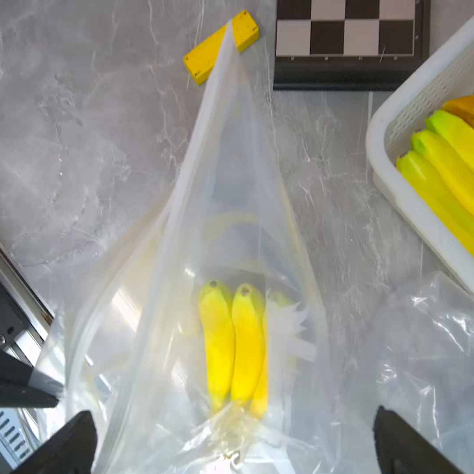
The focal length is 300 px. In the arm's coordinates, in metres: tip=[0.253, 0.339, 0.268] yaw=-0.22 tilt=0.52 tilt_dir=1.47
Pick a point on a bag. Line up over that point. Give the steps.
Bag: at (441, 365)
Spot straight below the gripper: (252, 318)
Offset right in the image ≈ 0.213 m
Offset up in the image ≈ -0.046 m
Image right, in the arm's axes = (cos(yaw), sin(yaw)) = (cos(-0.22), sin(-0.22)) = (0.976, -0.218)
Image up, in the arm's axes = (-sin(yaw), cos(yaw)) = (0.218, 0.976)
Move = offset right · image right + offset up · image up = 0.213 · (0.976, -0.218) + (-0.046) · (0.218, 0.976) = (0.198, -0.091) m
Goal = tip + move = (0.253, 0.339) + (0.198, -0.091) = (0.451, 0.248) m
Distance to move = √(0.198² + (-0.091)²) = 0.218 m
Lined up to begin with (within 0.02 m)? 0.218 ≥ 0.02, so no
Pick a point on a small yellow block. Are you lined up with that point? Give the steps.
Small yellow block: at (199, 61)
Spot straight below the gripper: (252, 318)
Offset right in the image ≈ -0.064 m
Offset up in the image ≈ 0.281 m
Image right, in the arm's axes = (cos(yaw), sin(yaw)) = (cos(-0.22), sin(-0.22)) = (0.976, -0.218)
Image up, in the arm's axes = (-sin(yaw), cos(yaw)) = (0.218, 0.976)
Move = offset right · image right + offset up · image up = -0.064 · (0.976, -0.218) + 0.281 · (0.218, 0.976) = (-0.001, 0.288) m
Goal = tip + move = (0.253, 0.339) + (-0.001, 0.288) = (0.252, 0.627) m
Distance to move = √((-0.001)² + 0.288²) = 0.288 m
Lined up (within 0.02 m)? 0.288 ≥ 0.02, so no
